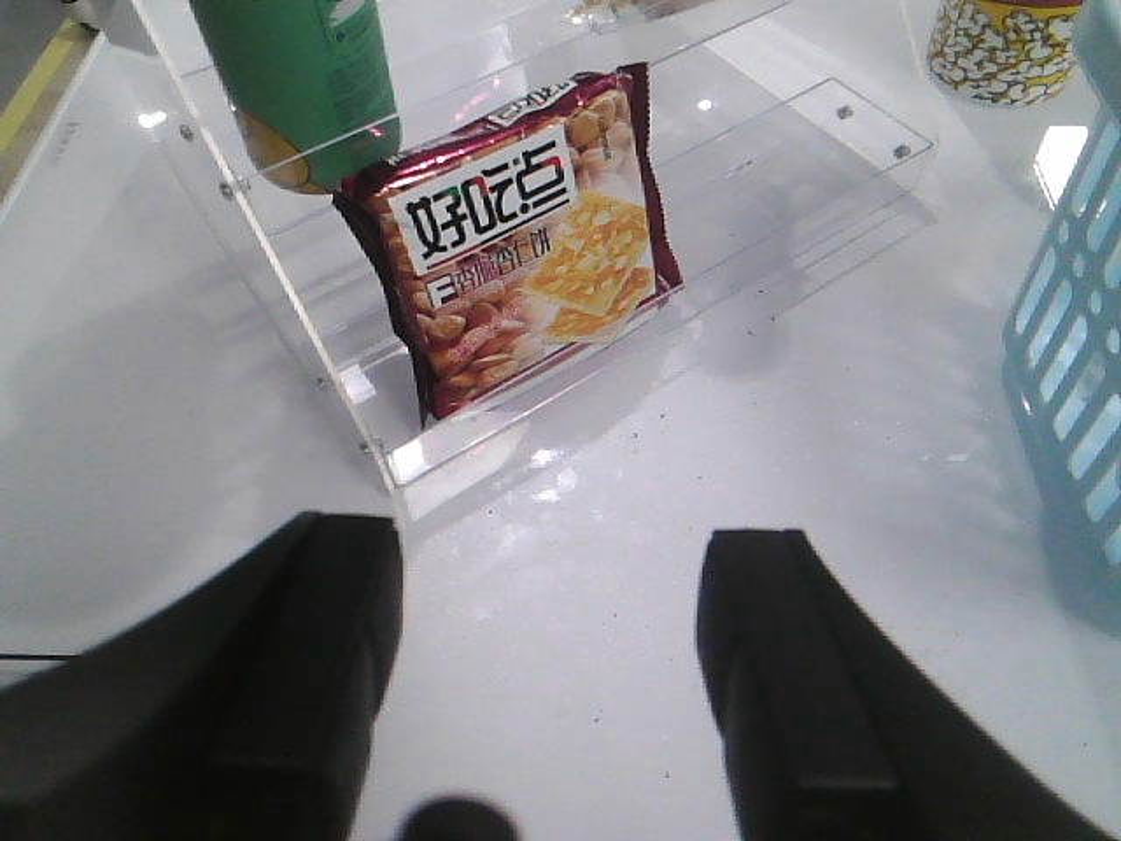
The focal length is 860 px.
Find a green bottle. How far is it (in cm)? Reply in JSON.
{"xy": [302, 65], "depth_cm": 31.5}
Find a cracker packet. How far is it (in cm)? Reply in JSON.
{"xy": [512, 235], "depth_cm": 36.0}
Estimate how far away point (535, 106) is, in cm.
35.9
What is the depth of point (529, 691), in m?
0.34
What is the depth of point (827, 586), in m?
0.10
